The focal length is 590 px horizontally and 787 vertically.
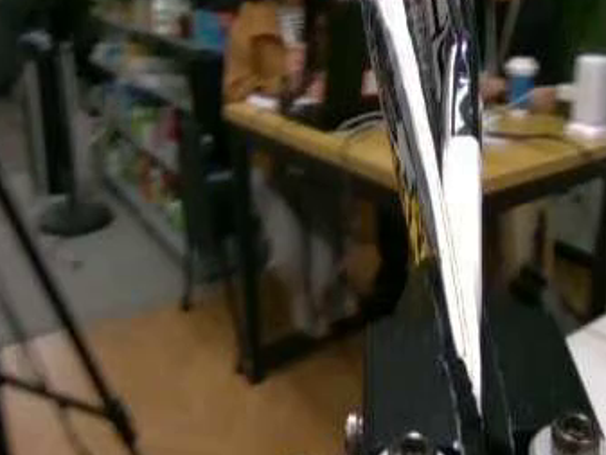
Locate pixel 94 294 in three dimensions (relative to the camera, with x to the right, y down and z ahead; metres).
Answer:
(-0.932, 0.235, 2.803)

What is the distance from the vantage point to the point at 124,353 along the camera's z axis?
235.9 cm

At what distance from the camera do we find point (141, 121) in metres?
3.568

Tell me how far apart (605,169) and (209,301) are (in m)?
1.741

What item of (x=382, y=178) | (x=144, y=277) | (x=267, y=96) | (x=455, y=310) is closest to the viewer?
(x=455, y=310)

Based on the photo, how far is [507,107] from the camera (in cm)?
181.3

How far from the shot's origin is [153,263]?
3072 mm

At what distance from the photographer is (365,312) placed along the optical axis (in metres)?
2.419

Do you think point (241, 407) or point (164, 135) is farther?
point (164, 135)

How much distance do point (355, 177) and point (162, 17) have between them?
2.052 meters

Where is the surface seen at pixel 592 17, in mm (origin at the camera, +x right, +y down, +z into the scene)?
(1329, -726, 2572)

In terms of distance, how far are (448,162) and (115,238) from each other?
11.240ft

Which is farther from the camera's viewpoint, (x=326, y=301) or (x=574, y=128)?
(x=326, y=301)

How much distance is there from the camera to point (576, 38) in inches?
101.02

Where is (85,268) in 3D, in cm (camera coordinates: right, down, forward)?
(-105.1, 16.2, 304.4)

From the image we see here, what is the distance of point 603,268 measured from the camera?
1.676 metres

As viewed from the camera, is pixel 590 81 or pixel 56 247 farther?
pixel 56 247

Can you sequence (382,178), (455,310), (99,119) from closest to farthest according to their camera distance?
(455,310) → (382,178) → (99,119)

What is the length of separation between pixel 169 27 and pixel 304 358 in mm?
1557

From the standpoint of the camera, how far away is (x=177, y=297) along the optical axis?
2.745 metres

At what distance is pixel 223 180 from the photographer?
213.7cm

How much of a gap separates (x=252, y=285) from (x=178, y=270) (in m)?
1.025

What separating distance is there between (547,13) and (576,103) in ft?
1.920
